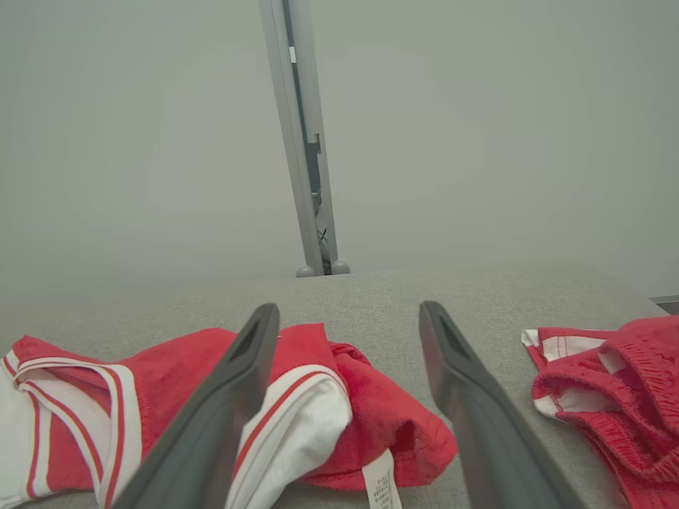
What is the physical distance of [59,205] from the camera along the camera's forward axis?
704 millimetres

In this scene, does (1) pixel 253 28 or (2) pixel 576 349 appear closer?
(2) pixel 576 349

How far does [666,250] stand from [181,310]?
3.212 feet

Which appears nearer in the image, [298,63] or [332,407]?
[332,407]

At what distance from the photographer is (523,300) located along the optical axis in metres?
0.359

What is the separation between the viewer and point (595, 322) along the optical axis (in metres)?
0.318

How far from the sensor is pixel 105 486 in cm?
18.1

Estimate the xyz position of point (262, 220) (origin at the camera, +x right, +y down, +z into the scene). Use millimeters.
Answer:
(-159, -68, 730)

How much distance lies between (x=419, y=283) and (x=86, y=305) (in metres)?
0.428

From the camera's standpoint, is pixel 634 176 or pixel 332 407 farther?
pixel 634 176

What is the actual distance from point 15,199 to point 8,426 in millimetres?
634

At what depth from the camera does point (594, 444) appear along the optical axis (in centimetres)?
19.6

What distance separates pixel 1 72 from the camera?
603mm

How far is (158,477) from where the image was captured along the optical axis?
0.053m

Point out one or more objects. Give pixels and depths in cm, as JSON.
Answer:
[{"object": "garment", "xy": [177, 367], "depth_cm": 21.4}]

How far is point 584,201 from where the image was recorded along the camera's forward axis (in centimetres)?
70.7

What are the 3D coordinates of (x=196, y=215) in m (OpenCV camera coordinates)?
(-0.291, -0.077, 0.722)

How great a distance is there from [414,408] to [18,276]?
0.963 metres
